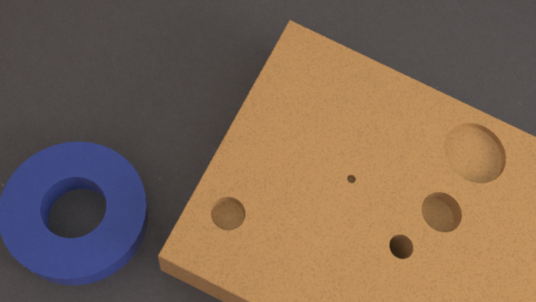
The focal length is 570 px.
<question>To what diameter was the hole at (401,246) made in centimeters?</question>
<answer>1.3 centimetres</answer>
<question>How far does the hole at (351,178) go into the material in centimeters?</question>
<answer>0.4 centimetres</answer>
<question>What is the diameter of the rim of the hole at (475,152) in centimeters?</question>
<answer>3.6 centimetres</answer>
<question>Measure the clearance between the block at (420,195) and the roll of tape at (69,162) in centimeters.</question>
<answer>1.6 centimetres</answer>
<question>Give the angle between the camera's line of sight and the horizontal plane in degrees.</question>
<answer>66°</answer>
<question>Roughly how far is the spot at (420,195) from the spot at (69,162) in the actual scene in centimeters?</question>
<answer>18.3 centimetres</answer>
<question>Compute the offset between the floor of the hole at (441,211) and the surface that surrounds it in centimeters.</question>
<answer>1.0 centimetres</answer>
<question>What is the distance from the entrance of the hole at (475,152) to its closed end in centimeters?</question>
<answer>0.4 centimetres</answer>
